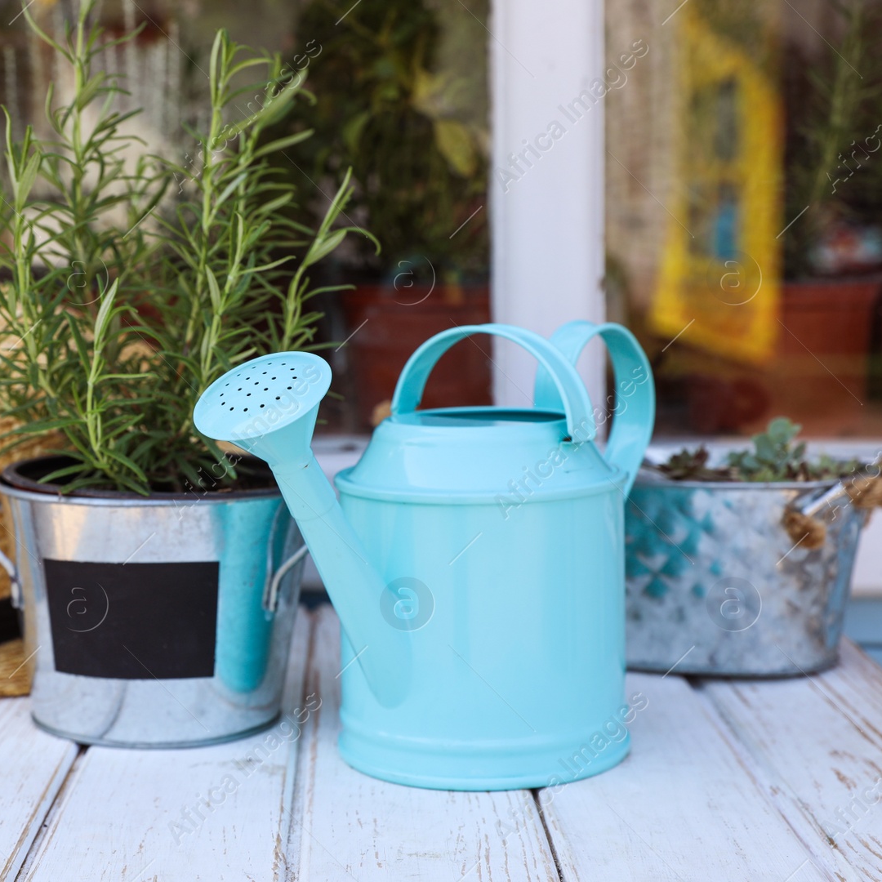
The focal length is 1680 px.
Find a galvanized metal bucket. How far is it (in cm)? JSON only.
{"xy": [150, 609], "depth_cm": 89.0}
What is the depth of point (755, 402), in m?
1.246
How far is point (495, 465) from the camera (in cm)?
85.1
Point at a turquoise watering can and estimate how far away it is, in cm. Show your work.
Position in the image: (465, 561)
Endpoints: (407, 365), (540, 784)
Size in pixels = √((540 − 407)² + (784 − 365)²) = 440 px
True size ≈ 22.4 cm
Distance = focal length × true size / size in pixels = 1680 × 22.4 / 440 = 85.5 cm
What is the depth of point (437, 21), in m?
1.207
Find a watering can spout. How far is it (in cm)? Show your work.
Position in the image: (309, 500)
Endpoints: (247, 363), (401, 701)
Size in pixels = √((401 − 247)² + (701 − 363)²) = 371 px
True size ≈ 18.2 cm
Distance = focal length × true size / size in pixels = 1680 × 18.2 / 371 = 82.4 cm
